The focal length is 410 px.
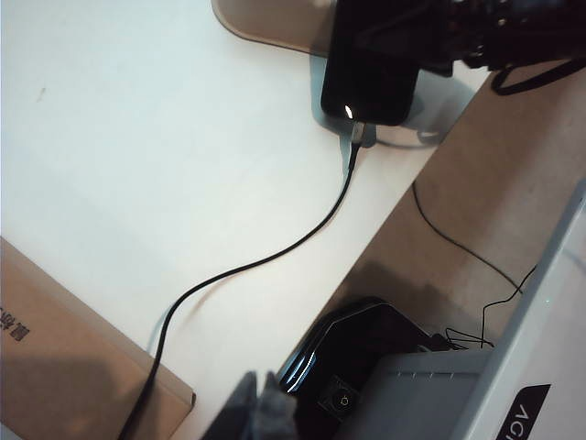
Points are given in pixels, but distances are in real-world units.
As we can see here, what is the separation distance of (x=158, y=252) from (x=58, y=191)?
9.1 cm

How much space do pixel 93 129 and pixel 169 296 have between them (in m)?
0.154

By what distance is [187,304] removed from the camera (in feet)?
1.100

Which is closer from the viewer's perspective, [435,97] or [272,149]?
[272,149]

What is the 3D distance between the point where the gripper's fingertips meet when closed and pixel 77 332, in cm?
20.4

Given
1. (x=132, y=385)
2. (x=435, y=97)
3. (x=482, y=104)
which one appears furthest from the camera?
(x=482, y=104)

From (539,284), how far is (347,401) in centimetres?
61.8

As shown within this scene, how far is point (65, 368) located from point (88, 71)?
0.814 feet

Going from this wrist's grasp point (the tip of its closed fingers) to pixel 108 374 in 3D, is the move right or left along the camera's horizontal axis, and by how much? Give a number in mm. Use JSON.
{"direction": "left", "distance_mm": 107}

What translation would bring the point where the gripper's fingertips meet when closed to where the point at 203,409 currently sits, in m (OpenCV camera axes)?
(-0.065, 0.106, 0.225)

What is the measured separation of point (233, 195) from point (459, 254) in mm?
1086

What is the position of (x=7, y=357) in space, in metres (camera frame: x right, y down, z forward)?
(-0.170, 0.079, 0.241)

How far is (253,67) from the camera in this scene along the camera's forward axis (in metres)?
0.402

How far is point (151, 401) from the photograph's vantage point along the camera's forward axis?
25.4 centimetres

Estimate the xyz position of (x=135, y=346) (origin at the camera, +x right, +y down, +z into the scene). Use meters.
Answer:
(-0.120, 0.091, 0.304)

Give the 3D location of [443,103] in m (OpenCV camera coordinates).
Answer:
(0.154, -0.127, 0.450)

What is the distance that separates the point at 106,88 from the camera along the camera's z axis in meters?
0.360

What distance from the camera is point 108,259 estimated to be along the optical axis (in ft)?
1.078

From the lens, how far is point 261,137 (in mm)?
387

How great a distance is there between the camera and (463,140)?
55.05 inches

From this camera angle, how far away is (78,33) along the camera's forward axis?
36.5 cm

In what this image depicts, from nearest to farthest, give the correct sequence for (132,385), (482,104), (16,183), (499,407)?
(132,385) → (16,183) → (499,407) → (482,104)

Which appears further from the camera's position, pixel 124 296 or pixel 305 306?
pixel 305 306

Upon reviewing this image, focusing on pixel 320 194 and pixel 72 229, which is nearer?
pixel 72 229

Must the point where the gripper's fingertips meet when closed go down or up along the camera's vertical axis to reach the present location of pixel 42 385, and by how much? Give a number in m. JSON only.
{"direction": "down", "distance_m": 0.058}

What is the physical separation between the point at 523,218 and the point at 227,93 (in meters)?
1.290

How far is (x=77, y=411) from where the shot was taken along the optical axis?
0.244 meters
